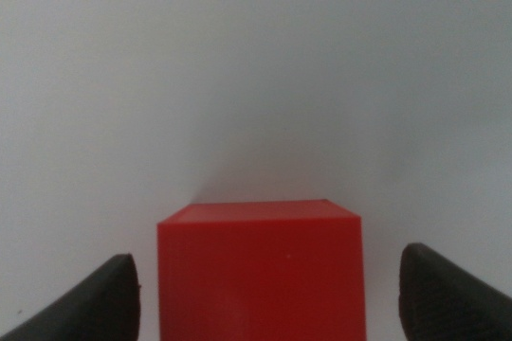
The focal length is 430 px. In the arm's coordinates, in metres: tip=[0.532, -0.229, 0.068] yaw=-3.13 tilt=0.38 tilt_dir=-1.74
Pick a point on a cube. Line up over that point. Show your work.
Cube: pixel (260, 270)
Spot straight below the gripper: (272, 277)
Offset right in the picture ~ -0.003 m
Offset up in the picture ~ 0.002 m
Picture right, in the arm's axes = (cos(yaw), sin(yaw)) = (cos(-3.13), sin(-3.13)) = (-1.000, -0.012)
Picture up, in the arm's axes = (-sin(yaw), cos(yaw)) = (0.012, -1.000)
Move = offset right * picture right + offset up * picture up = -0.003 * (-1.000, -0.012) + 0.002 * (0.012, -1.000) = (0.003, -0.002) m
Target = tip + move = (0.532, -0.229) + (0.003, -0.002) = (0.535, -0.231) m
Distance to move = sqrt(0.003**2 + (-0.002)**2) = 0.004 m
Lined up to begin with (within 0.02 m)? 0.004 < 0.02, so yes
